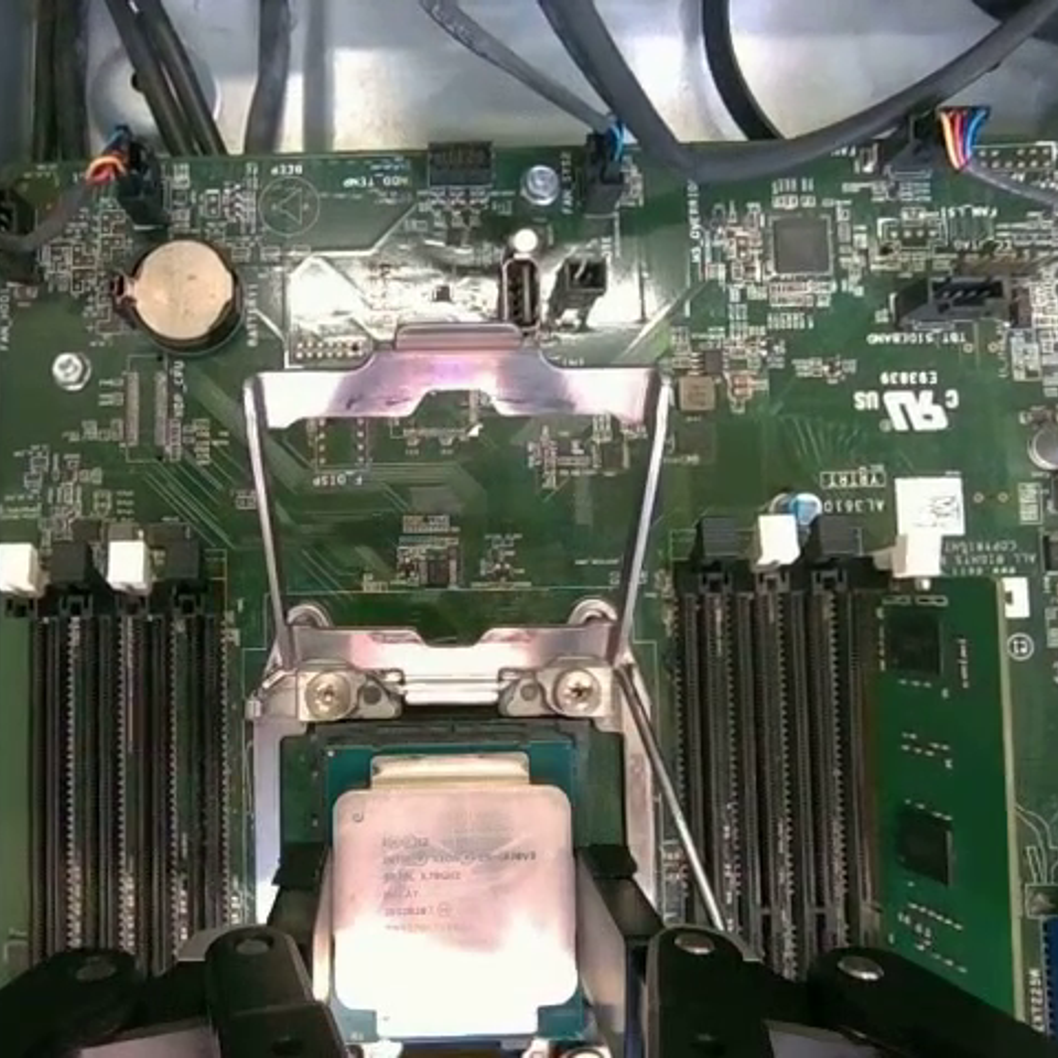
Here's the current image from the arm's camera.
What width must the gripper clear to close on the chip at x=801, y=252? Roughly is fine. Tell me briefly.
I'd say 1cm.
